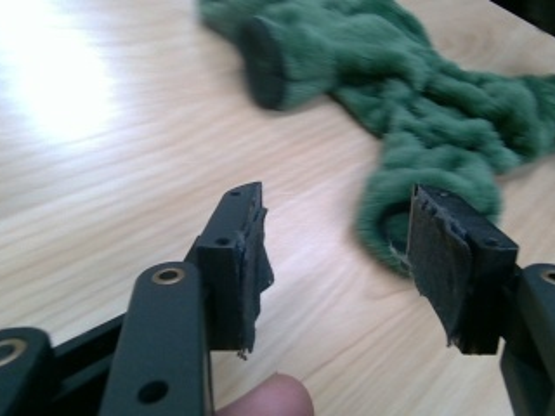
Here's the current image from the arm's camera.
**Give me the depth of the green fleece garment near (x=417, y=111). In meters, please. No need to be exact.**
Around 0.22 m

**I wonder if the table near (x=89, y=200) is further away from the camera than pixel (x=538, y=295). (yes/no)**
Yes

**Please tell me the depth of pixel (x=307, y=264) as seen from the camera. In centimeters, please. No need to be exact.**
Around 15 cm

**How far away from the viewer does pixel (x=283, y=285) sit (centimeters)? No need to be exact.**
Around 14 cm

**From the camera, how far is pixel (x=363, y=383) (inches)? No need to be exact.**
Around 5 in

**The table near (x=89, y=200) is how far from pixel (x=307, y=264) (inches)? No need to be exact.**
Around 3 in

